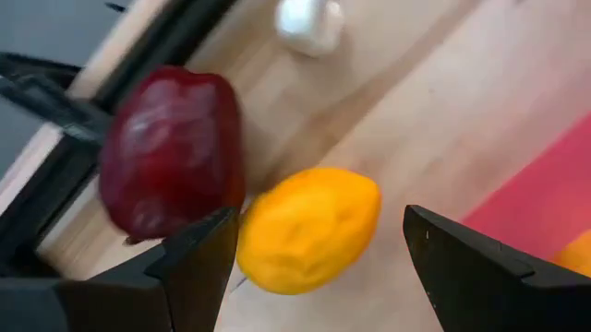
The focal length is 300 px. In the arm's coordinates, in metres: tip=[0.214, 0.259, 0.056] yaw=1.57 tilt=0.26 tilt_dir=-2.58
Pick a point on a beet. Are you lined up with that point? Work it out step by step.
Beet: at (173, 151)
Spot straight below the gripper: (327, 210)
Error right in the picture ≈ -0.064 m
Error up in the picture ≈ 0.024 m
Picture right, in the arm's axes = (cos(yaw), sin(yaw)) = (cos(1.57), sin(1.57)) = (0.001, 1.000)
Picture up, in the arm's axes = (-sin(yaw), cos(yaw)) = (-1.000, 0.001)
Move = error right × picture right + error up × picture up = -0.064 × (0.001, 1.000) + 0.024 × (-1.000, 0.001) = (-0.024, -0.064) m
Target = tip + move = (0.214, 0.259) + (-0.024, -0.064) = (0.190, 0.195) m
Distance to move = √((-0.024)² + (-0.064)²) = 0.068 m
Lined up (within 0.02 m)? 0.068 ≥ 0.02, so no
